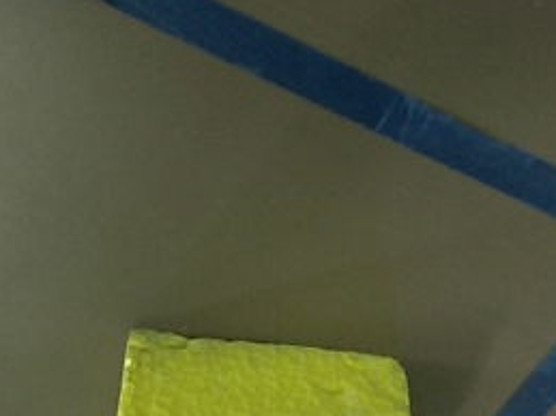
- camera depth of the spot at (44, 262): 20.6 centimetres
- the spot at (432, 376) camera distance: 22.5 centimetres
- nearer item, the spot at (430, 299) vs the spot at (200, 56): the spot at (200, 56)
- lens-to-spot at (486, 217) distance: 20.5 centimetres
